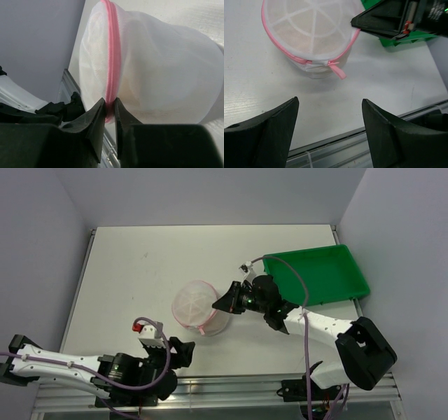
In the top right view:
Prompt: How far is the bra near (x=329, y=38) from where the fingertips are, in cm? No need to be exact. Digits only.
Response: 11

